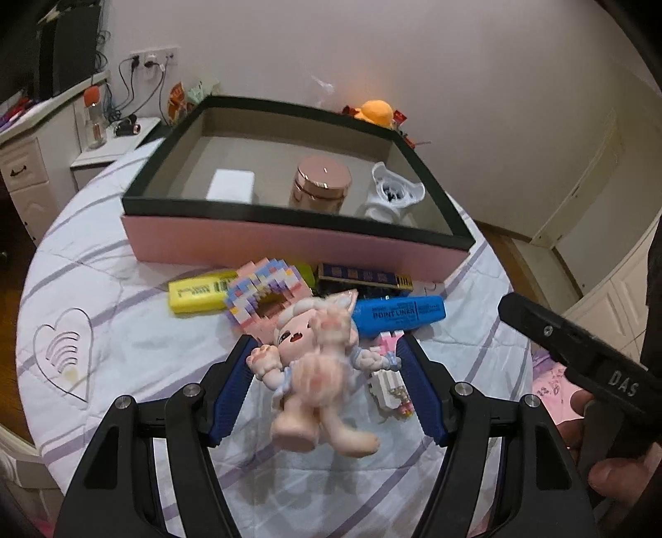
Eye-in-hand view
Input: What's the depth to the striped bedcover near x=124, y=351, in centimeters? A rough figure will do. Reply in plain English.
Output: The camera sees the striped bedcover near x=124, y=351 at a depth of 12 centimeters.
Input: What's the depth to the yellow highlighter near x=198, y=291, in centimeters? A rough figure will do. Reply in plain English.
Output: The camera sees the yellow highlighter near x=198, y=291 at a depth of 15 centimeters.
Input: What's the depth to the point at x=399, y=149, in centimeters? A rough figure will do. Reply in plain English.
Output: The camera sees the point at x=399, y=149 at a depth of 33 centimeters.
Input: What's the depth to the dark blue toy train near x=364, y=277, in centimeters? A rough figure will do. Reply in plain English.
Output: The camera sees the dark blue toy train near x=364, y=277 at a depth of 19 centimeters.
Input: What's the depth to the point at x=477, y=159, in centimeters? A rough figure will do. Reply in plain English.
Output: The camera sees the point at x=477, y=159 at a depth of 135 centimeters.
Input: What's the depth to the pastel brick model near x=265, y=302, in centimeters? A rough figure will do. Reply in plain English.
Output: The camera sees the pastel brick model near x=265, y=302 at a depth of 15 centimeters.
